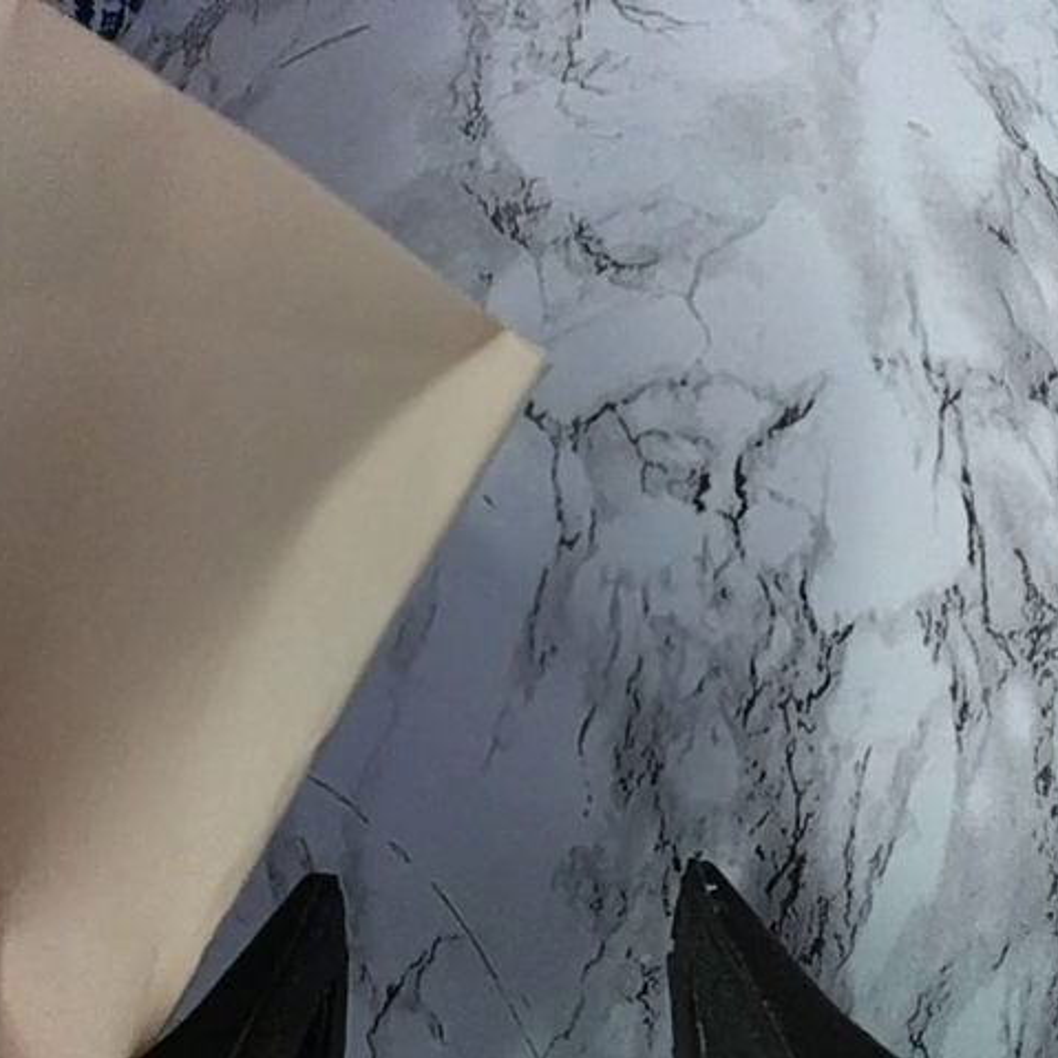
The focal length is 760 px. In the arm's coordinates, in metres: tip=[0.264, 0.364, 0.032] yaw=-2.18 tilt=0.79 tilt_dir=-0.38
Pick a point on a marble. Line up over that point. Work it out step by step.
Marble: at (824, 590)
Going straight down, the gripper lands at: (538, 886)
Offset right in the picture: about 0.049 m
Offset up in the picture: about 0.045 m
Picture right, in the arm's axes = (cos(yaw), sin(yaw)) = (cos(-2.18), sin(-2.18)) = (-0.572, -0.820)
Picture up, in the arm's axes = (-sin(yaw), cos(yaw)) = (0.820, -0.572)
Move = offset right * picture right + offset up * picture up = 0.049 * (-0.572, -0.820) + 0.045 * (0.820, -0.572) = (0.009, -0.066) m
New position = tip + move = (0.264, 0.364) + (0.009, -0.066) = (0.273, 0.298) m
Distance to move = sqrt(0.009^2 + (-0.066)^2) = 0.067 m
Lined up already (within 0.02 m)? 0.067 >= 0.02, so no
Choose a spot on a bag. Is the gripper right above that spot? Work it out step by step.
Bag: at (40, 277)
Going straight down, the gripper lands at: (538, 886)
Offset right in the picture: about -0.026 m
Offset up in the picture: about 0.058 m
Picture right, in the arm's axes = (cos(yaw), sin(yaw)) = (cos(-2.18), sin(-2.18)) = (-0.572, -0.820)
Picture up, in the arm's axes = (-sin(yaw), cos(yaw)) = (0.820, -0.572)
Move = offset right * picture right + offset up * picture up = -0.026 * (-0.572, -0.820) + 0.058 * (0.820, -0.572) = (0.062, -0.012) m
New position = tip + move = (0.264, 0.364) + (0.062, -0.012) = (0.326, 0.352) m
Distance to move = sqrt(0.062^2 + (-0.012)^2) = 0.063 m
Lined up (within 0.02 m)? 0.063 >= 0.02, so no
